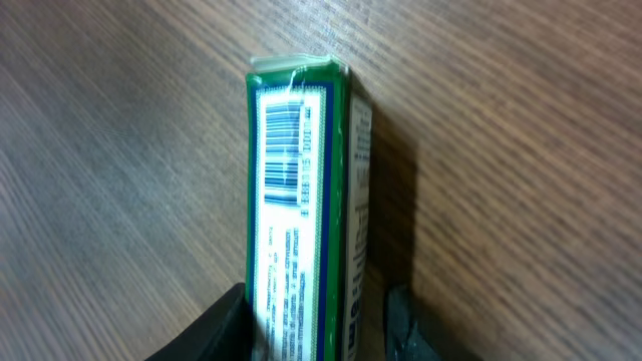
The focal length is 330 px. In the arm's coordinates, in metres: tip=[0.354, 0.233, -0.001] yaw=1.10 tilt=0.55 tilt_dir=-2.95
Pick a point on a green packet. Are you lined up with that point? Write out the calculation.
Green packet: pixel (311, 118)
Spot straight below the gripper: (317, 298)
Gap right in the picture: about 0.005 m
Gap up in the picture: about 0.049 m
Picture right, in the arm's axes = (cos(yaw), sin(yaw)) = (cos(1.10), sin(1.10)) = (0.454, 0.891)
Picture up, in the arm's axes = (-sin(yaw), cos(yaw)) = (-0.891, 0.454)
Move = gap right * picture right + gap up * picture up = 0.005 * (0.454, 0.891) + 0.049 * (-0.891, 0.454) = (-0.041, 0.027) m
New position = tip + move = (0.354, 0.233) + (-0.041, 0.027) = (0.313, 0.260) m
Length of the move = sqrt((-0.041)^2 + 0.027^2) = 0.049 m
Lined up (within 0.02 m)? 0.049 >= 0.02, so no
